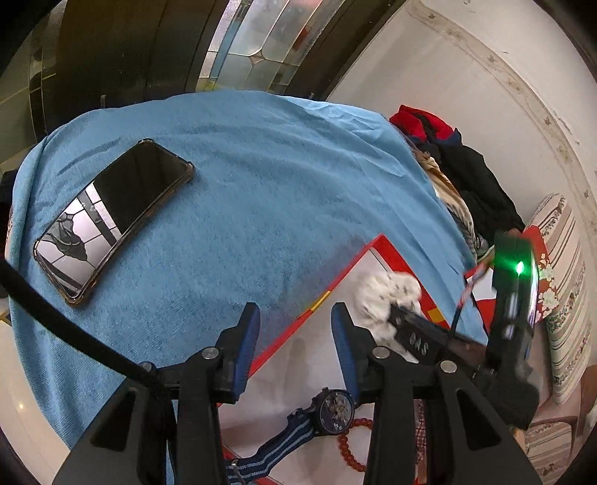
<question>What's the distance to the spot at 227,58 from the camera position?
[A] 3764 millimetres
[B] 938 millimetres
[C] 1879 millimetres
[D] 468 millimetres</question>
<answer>[D] 468 millimetres</answer>
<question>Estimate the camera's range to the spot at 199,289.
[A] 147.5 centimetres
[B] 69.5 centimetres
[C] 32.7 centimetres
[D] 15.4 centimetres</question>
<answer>[D] 15.4 centimetres</answer>
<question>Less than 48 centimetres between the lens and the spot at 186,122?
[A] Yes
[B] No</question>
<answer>[A] Yes</answer>
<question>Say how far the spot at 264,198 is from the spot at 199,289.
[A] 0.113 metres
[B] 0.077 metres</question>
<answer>[A] 0.113 metres</answer>
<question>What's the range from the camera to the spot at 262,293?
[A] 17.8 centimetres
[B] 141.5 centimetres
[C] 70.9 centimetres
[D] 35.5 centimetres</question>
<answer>[A] 17.8 centimetres</answer>
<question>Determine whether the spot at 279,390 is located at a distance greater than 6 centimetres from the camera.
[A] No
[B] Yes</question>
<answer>[B] Yes</answer>
